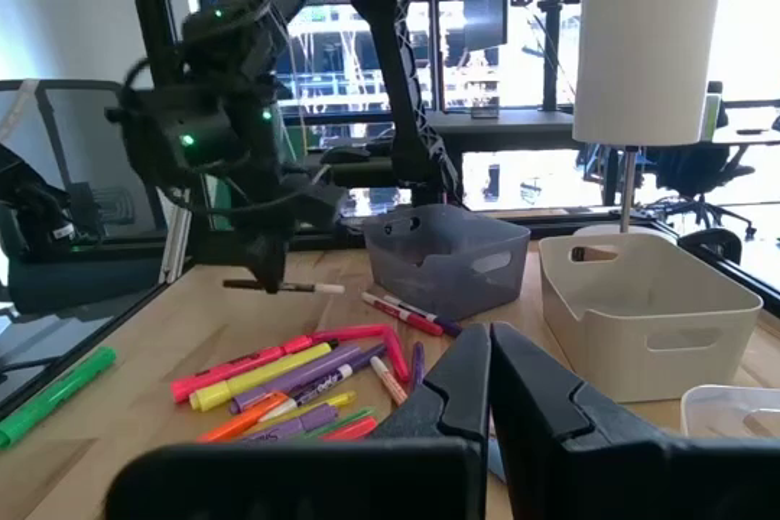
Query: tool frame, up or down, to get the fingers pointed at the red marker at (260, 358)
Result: down
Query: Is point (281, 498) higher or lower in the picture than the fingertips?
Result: lower
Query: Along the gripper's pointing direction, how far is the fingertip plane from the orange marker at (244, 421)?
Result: 19.1 centimetres
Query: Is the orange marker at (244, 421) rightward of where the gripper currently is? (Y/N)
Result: N
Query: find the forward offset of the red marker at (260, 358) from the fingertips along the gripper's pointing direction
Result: 26.7 centimetres
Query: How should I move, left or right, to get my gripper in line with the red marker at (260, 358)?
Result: left
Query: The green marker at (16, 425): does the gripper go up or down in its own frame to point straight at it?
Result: down
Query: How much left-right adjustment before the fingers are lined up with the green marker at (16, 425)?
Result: left by 33.5 centimetres
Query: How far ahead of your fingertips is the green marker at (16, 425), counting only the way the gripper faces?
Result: 18.7 centimetres
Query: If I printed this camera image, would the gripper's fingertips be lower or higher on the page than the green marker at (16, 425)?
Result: higher
